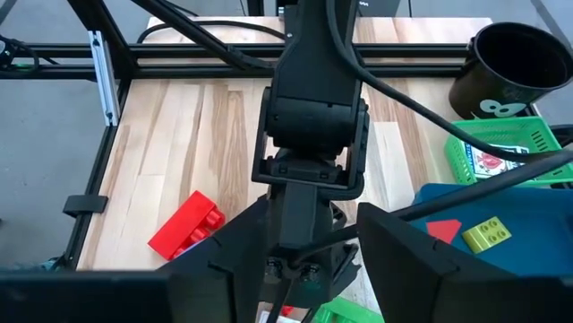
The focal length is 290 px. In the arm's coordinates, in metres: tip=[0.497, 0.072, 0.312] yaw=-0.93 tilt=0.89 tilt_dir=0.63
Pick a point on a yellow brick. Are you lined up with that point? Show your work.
Yellow brick: pixel (485, 234)
Where the gripper would land, going straight down: (302, 255)
Error right in the picture ≈ 0.273 m
Error up in the picture ≈ 0.080 m
Picture right, in the arm's axes = (cos(yaw), sin(yaw)) = (cos(-0.93), sin(-0.93)) = (0.598, -0.802)
Picture up, in the arm's axes = (-sin(yaw), cos(yaw)) = (0.802, 0.598)
Move = error right × picture right + error up × picture up = 0.273 × (0.598, -0.802) + 0.080 × (0.802, 0.598) = (0.227, -0.171) m
Goal = tip + move = (0.497, 0.072) + (0.227, -0.171) = (0.724, -0.099) m
Length of the move = √(0.227² + (-0.171)²) = 0.284 m
Lined up (within 0.02 m)? 0.284 ≥ 0.02, so no
